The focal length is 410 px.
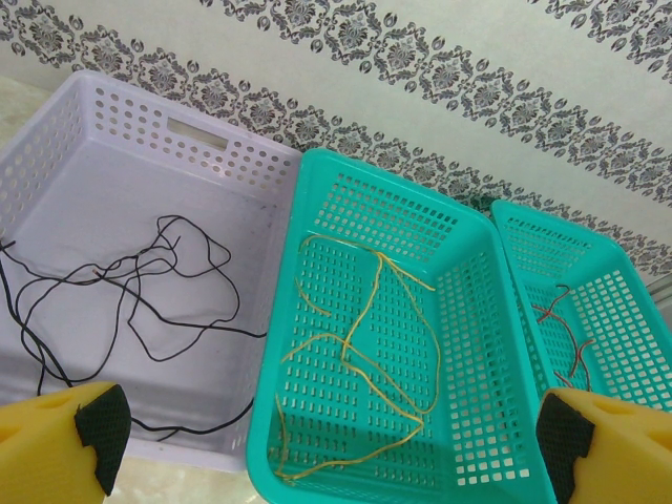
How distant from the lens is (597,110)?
0.51 meters

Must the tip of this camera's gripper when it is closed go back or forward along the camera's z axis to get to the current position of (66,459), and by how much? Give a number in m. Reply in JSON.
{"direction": "back", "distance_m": 0.019}

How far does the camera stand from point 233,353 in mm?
397

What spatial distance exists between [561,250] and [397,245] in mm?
279

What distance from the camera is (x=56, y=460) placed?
0.236 feet

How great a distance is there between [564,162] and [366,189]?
30.0 cm

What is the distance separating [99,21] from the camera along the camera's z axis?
1.396 ft

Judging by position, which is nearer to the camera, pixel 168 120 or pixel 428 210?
pixel 168 120

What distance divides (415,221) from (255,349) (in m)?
0.26

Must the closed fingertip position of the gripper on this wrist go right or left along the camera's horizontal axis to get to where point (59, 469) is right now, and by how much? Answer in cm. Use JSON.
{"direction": "left", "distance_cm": 4.9}

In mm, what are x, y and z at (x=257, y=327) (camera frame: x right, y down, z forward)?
(-70, 70, 406)

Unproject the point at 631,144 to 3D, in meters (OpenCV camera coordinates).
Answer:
(0.404, -0.148, 0.546)

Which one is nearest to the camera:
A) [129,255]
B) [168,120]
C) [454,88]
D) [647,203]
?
[129,255]

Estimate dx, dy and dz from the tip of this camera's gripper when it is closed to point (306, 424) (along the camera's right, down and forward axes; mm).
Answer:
(-22, 124, 291)

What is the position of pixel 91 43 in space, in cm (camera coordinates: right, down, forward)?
(-25.7, -23.0, 44.3)

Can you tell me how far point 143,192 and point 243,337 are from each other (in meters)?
0.20

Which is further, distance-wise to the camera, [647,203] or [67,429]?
[647,203]

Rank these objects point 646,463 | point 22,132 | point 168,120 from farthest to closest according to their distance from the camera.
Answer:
1. point 168,120
2. point 22,132
3. point 646,463

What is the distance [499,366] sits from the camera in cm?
42.5

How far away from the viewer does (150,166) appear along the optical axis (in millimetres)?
483

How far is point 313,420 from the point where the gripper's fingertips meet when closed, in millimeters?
321

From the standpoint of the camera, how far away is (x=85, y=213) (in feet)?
1.37

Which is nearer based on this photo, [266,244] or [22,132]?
[22,132]

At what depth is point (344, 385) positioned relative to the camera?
16.64 inches

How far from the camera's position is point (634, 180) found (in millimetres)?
595

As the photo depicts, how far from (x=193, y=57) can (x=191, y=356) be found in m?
0.32

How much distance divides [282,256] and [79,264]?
197mm
